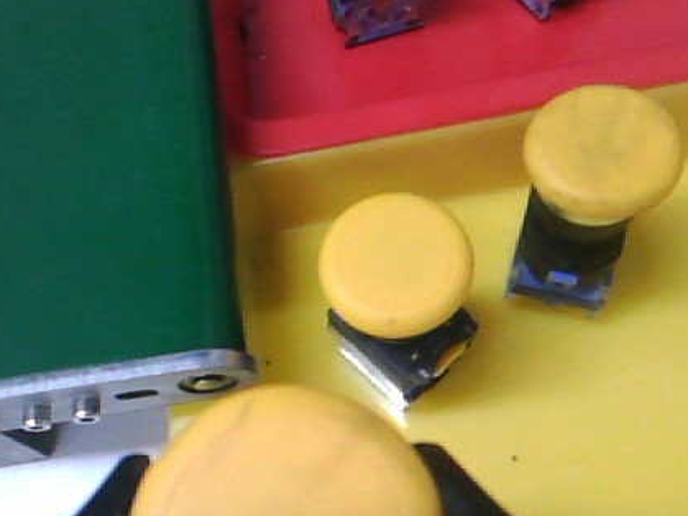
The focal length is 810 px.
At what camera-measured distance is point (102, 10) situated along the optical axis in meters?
0.249

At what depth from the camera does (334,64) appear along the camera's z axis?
1.038ft

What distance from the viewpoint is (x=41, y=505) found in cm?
25.9

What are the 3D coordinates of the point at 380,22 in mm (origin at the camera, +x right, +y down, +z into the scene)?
(13, -88, 311)

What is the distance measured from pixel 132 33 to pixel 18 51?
0.117ft

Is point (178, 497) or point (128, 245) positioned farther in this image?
point (128, 245)

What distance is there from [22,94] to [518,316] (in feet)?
0.561

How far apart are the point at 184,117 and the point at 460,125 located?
0.092 meters

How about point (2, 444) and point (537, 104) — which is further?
point (537, 104)

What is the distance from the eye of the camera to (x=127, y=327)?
0.676 feet

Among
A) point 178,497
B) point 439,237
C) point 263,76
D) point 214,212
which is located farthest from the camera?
point 263,76

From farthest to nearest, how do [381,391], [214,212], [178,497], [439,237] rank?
1. [381,391]
2. [214,212]
3. [439,237]
4. [178,497]

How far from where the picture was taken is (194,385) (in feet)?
0.683

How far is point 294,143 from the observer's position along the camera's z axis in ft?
0.881

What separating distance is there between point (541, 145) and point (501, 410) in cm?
9.1

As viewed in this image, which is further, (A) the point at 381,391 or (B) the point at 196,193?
(A) the point at 381,391

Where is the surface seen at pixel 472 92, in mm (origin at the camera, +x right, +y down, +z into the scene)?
(42, -54, 274)

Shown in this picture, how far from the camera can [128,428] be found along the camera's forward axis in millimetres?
269

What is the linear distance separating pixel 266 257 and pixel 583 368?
11.1 centimetres

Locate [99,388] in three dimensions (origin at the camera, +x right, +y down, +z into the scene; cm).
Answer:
(-6.3, 3.4, 20.3)

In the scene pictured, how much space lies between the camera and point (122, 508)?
0.308ft

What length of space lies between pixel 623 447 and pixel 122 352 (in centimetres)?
15.4

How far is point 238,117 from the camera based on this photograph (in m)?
0.274
